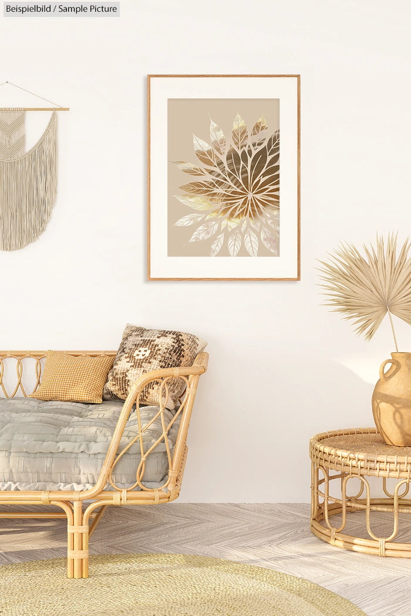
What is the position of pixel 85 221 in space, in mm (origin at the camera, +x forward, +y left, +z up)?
(2967, 607, 436)

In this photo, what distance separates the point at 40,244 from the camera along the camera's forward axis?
9.72 ft

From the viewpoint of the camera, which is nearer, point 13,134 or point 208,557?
point 208,557

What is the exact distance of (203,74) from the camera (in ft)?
9.58

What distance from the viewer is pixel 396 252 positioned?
2928 mm

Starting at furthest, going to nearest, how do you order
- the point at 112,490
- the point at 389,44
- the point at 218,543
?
the point at 389,44
the point at 218,543
the point at 112,490

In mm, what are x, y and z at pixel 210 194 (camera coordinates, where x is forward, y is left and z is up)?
(2934, -25, 566)

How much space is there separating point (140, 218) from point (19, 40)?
1077mm

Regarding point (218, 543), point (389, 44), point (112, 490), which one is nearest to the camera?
point (112, 490)

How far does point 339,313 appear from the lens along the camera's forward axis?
115 inches

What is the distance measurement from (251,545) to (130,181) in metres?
1.79

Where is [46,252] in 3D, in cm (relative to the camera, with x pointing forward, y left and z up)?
(297, 81, 28)

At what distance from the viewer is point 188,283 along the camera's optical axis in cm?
296

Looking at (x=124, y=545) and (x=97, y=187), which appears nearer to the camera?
(x=124, y=545)

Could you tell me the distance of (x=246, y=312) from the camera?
9.69 feet

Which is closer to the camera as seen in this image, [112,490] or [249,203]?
[112,490]

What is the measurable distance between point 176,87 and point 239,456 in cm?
188

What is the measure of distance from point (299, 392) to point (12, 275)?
1568mm

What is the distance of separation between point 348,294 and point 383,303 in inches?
5.9

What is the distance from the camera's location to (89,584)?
1962 mm

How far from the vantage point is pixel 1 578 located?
6.58 ft

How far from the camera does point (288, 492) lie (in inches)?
115

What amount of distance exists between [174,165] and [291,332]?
40.3 inches
